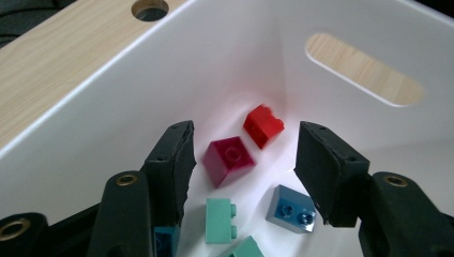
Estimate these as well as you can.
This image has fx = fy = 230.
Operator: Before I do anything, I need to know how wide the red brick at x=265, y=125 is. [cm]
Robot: About 3.1 centimeters.
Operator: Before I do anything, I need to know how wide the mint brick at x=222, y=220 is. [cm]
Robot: About 1.9 centimeters.
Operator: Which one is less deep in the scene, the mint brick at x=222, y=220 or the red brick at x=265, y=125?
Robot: Looks like the mint brick.
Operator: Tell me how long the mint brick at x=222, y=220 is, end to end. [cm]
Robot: I'd guess 3.2 centimeters.
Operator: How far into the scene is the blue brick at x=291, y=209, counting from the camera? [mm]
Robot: Somewhere near 182 millimeters.
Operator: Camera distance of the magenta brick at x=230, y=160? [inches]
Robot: The camera is 7.5 inches from the magenta brick at x=230, y=160.
